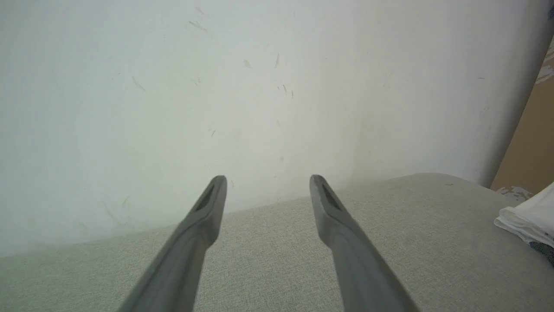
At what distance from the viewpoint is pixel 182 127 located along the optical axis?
416 mm

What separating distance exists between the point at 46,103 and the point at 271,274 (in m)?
0.439

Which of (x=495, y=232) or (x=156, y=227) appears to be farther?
(x=156, y=227)

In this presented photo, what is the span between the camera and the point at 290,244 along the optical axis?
287 mm

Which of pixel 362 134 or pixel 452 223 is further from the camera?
pixel 362 134

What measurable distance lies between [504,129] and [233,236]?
1.088 m

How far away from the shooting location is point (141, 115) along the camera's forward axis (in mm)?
385

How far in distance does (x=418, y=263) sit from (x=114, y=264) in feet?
1.255

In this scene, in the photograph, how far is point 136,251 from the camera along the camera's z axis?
289 mm

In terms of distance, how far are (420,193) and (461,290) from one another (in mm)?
231

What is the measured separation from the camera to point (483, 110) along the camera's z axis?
2.309 feet

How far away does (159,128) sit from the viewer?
40.3 cm

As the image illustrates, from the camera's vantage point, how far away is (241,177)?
1.630 feet

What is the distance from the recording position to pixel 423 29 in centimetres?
51.1

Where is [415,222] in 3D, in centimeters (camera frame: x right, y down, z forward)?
(21.7, 11.3, 32.4)

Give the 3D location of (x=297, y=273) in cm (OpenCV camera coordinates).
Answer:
(2.6, 14.3, 24.4)

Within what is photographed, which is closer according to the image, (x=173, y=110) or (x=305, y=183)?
(x=173, y=110)
